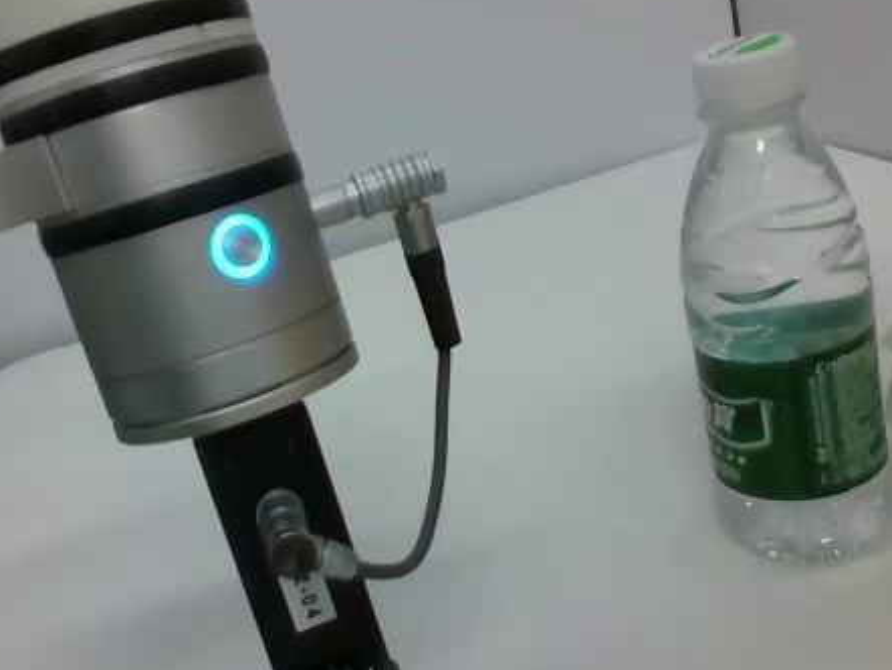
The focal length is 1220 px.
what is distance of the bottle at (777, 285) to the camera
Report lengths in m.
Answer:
It's 0.386 metres away.
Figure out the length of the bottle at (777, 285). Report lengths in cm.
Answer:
Maybe 17.8 centimetres.
